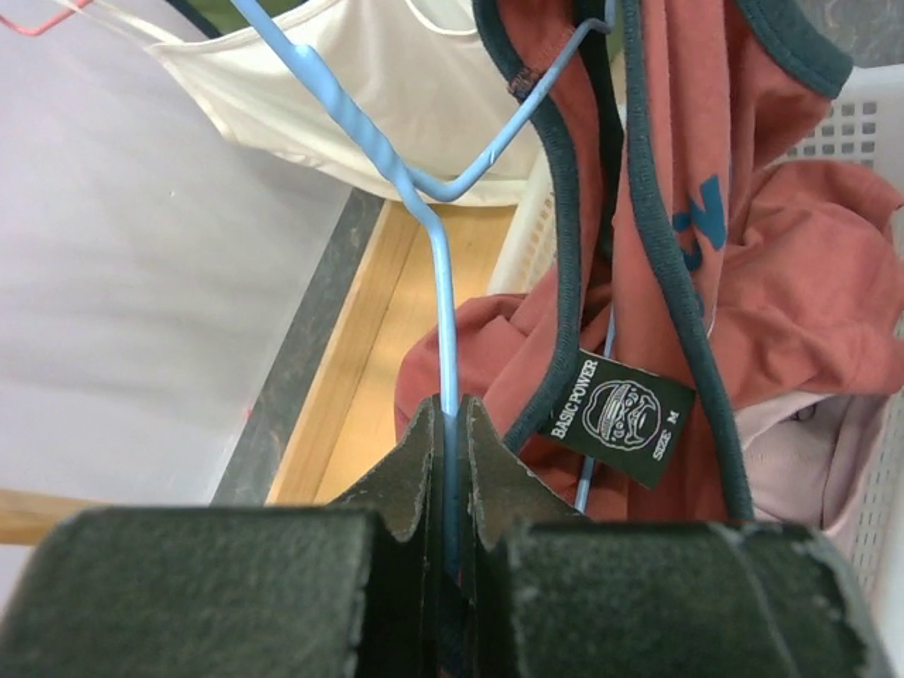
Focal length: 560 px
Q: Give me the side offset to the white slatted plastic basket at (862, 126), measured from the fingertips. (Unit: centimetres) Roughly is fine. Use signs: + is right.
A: 24
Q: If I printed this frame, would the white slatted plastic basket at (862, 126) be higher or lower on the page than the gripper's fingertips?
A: higher
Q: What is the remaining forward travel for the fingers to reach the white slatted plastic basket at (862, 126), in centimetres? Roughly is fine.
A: 23
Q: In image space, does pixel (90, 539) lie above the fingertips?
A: no
